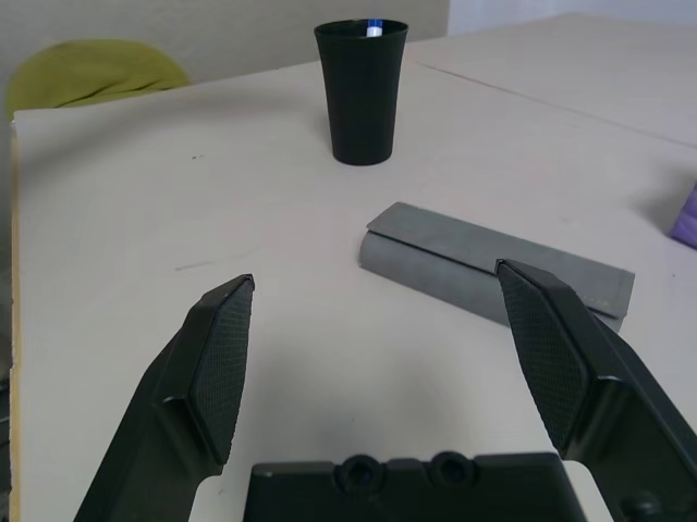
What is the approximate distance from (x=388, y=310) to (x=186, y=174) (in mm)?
268

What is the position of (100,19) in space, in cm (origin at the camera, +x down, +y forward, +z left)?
(-48.9, 85.5, 48.9)

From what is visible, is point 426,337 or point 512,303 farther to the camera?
point 426,337

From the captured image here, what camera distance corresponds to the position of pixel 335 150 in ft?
1.43

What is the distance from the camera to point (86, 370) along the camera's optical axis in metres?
0.24

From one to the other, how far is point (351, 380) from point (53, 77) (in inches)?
35.11

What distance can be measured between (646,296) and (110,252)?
38.0cm

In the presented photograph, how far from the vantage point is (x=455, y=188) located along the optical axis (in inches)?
15.29

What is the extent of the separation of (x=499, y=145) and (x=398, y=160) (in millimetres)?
117

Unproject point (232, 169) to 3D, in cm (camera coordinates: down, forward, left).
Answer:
(-9.4, 43.5, 11.3)

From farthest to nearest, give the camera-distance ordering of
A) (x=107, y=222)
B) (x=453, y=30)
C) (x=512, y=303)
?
(x=453, y=30) → (x=107, y=222) → (x=512, y=303)

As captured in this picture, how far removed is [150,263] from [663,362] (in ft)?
1.09

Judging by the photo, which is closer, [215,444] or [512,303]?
[215,444]

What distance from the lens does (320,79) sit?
0.67m

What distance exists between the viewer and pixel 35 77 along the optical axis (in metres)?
0.80

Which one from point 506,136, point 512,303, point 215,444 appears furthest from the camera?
point 506,136

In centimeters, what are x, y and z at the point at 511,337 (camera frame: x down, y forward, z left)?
(4.5, 25.0, -9.8)

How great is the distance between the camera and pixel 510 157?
0.43 meters

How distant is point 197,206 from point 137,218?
5.1cm

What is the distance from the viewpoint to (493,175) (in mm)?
407

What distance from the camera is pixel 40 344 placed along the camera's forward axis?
0.844 feet

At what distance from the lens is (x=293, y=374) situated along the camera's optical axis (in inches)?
9.28

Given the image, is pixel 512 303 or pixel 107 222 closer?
pixel 512 303
